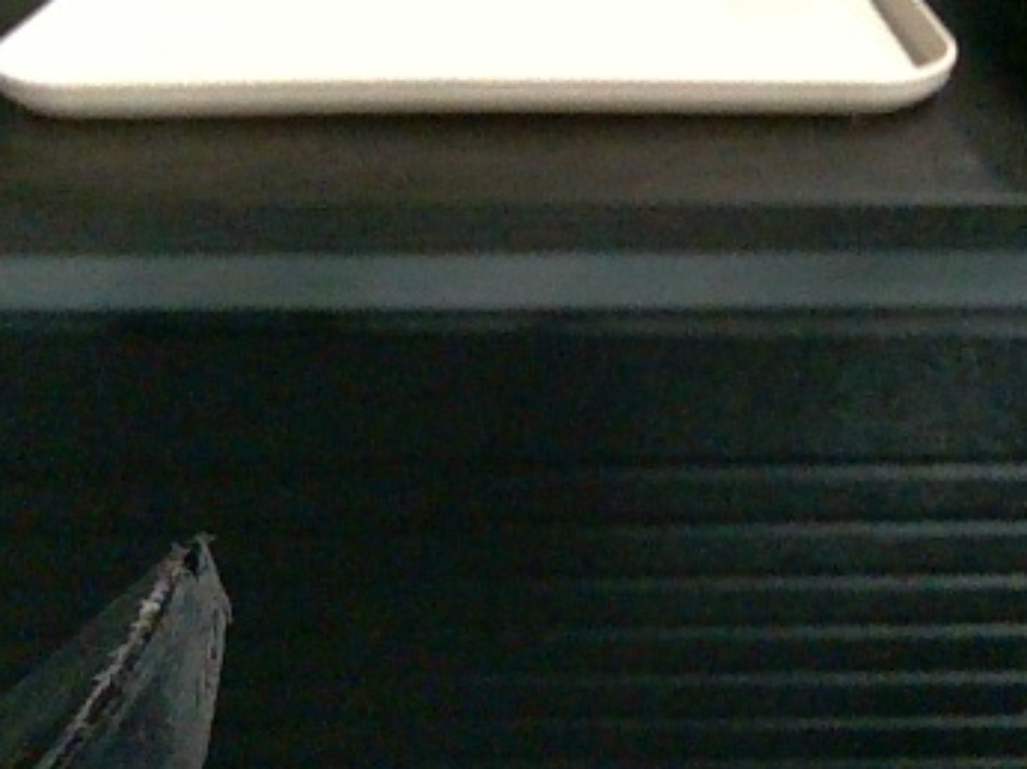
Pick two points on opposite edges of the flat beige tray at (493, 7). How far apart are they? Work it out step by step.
Actual size: about 30.6 cm
Edge pixels: (36, 10), (927, 6)
Size in the image = sqrt((927 - 36)^2 + (10 - 6)^2) = 891 px
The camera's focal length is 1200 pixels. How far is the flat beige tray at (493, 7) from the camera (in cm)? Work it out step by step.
Distance from the camera = focal length * actual size / size in the image = 1200 * 30.6 / 891 = 41.2 cm
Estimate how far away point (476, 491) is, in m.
0.345
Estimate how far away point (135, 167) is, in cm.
33.3
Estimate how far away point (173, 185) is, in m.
0.323
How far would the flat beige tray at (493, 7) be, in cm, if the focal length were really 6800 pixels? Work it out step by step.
Distance from the camera = focal length * actual size / size in the image = 6800 * 30.6 / 891 = 233.5 cm
